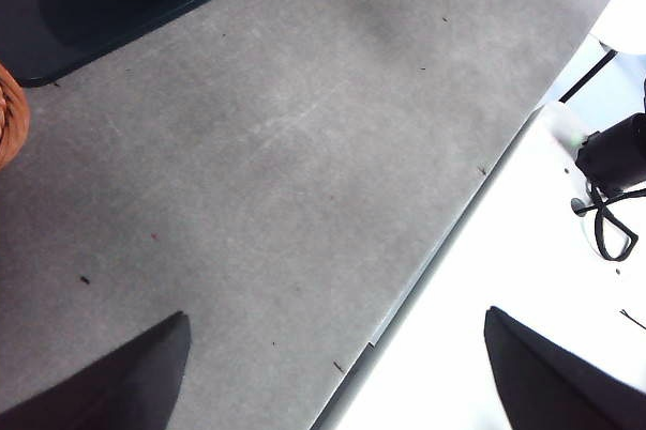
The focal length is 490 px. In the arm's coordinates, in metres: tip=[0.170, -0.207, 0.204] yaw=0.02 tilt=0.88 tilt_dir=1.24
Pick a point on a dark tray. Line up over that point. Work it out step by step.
Dark tray: pixel (56, 18)
Going straight down, the gripper lands at: (218, 389)
Error right in the picture ≈ -0.127 m
Error up in the picture ≈ 0.214 m
Picture right, in the arm's axes = (cos(yaw), sin(yaw)) = (cos(0.02), sin(0.02)) = (1.000, 0.020)
Picture up, in the arm's axes = (-sin(yaw), cos(yaw)) = (-0.020, 1.000)
Move = error right * picture right + error up * picture up = -0.127 * (1.000, 0.020) + 0.214 * (-0.020, 1.000) = (-0.131, 0.211) m
Goal = tip + move = (0.170, -0.207) + (-0.131, 0.211) = (0.039, 0.004) m
Distance to move = sqrt((-0.131)^2 + 0.211^2) = 0.248 m
Already lined up (within 0.02 m)? 0.248 >= 0.02, so no
